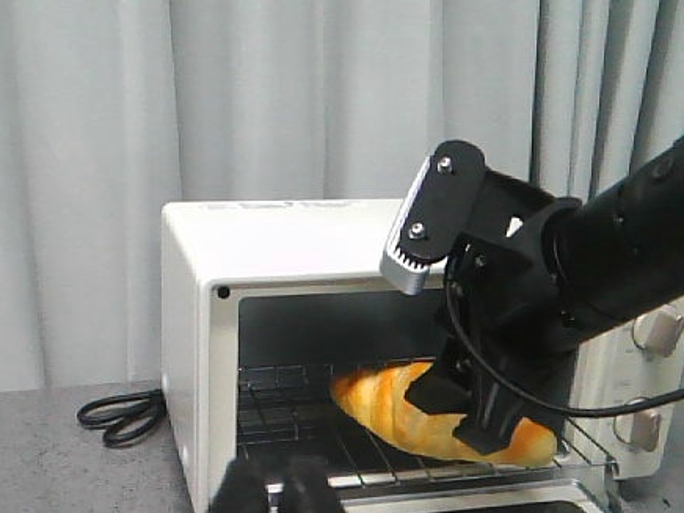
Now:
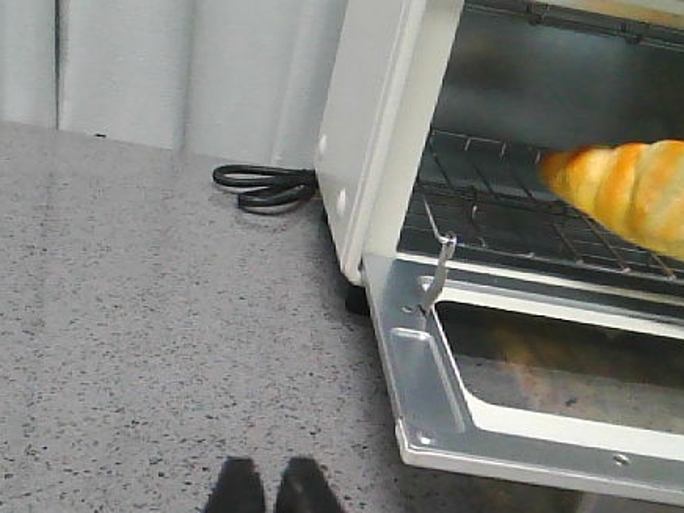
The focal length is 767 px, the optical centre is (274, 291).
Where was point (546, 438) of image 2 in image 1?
out of view
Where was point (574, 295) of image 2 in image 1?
[375, 492]
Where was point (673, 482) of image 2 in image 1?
out of view
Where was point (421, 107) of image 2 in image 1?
[225, 391]
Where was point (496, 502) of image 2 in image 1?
out of view
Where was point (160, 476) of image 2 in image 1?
out of view
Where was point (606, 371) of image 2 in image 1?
out of view
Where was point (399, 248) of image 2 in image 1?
hidden
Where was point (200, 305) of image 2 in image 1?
out of view
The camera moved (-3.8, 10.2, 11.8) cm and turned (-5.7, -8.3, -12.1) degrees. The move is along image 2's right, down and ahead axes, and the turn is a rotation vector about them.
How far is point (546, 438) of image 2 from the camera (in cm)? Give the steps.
In image 1: out of view, so can't triangulate
Estimated depth ≈ 29.2 cm
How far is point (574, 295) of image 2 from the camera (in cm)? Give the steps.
In image 1: (375, 492)
Lens distortion: small
Corrected for the turn = (375, 492) rotated by (5.7, 8.3, 12.1) degrees = (449, 445)
Shift in y = 445 - 295 = 150 px
Pixels from centre = 445 - 291 = 154 px
Depth = (focal length × move down - pixels from centre × move ahead) / shift = (767 × 10.2 - 154 × 11.8) / 150 = (7823.4 - 1817.2) / 150 = 6006.2 / 150 = 40.0 cm
